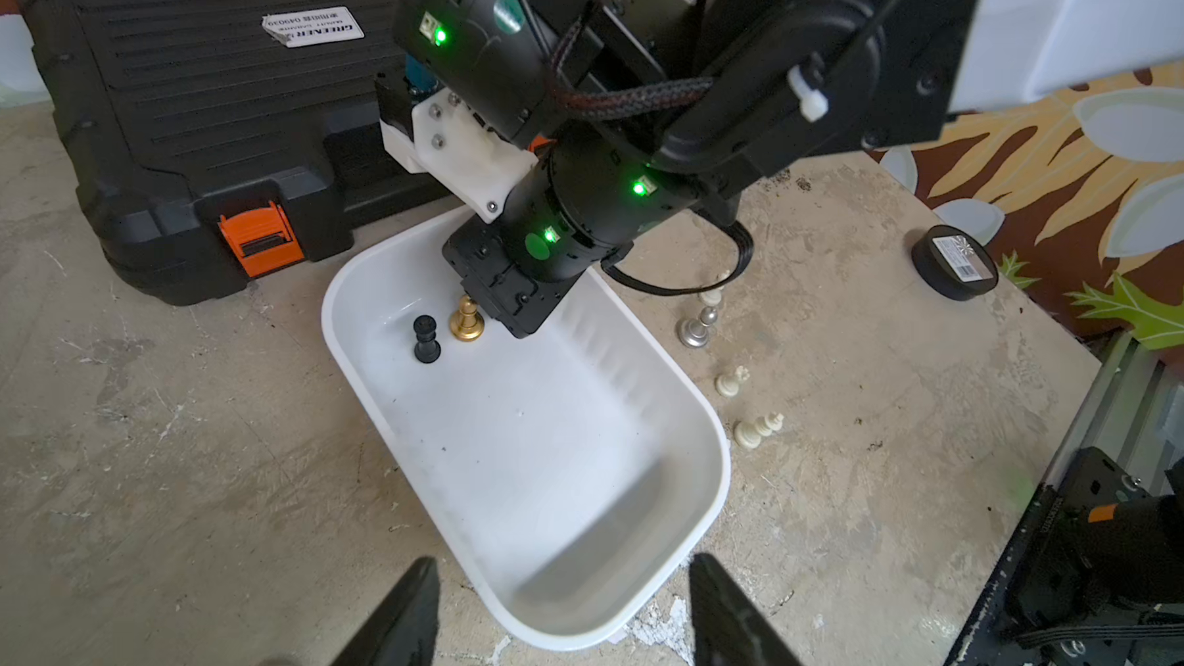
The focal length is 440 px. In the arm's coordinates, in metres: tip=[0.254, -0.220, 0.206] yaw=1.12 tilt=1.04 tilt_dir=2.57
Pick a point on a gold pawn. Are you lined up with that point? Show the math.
Gold pawn: pixel (467, 319)
Where the gripper would land, going straight down: (514, 605)
Offset right in the image: about -0.042 m
Offset up in the image: about 0.169 m
Image right, in the arm's axes = (cos(yaw), sin(yaw)) = (cos(1.12), sin(1.12)) = (0.436, 0.900)
Image up, in the arm's axes = (-sin(yaw), cos(yaw)) = (-0.900, 0.436)
Move = offset right * image right + offset up * image up = -0.042 * (0.436, 0.900) + 0.169 * (-0.900, 0.436) = (-0.170, 0.036) m
New position = tip + move = (0.254, -0.220) + (-0.170, 0.036) = (0.084, -0.184) m
Length of the move = sqrt((-0.170)^2 + 0.036^2) = 0.174 m
Lined up (within 0.02 m)? 0.174 >= 0.02, so no
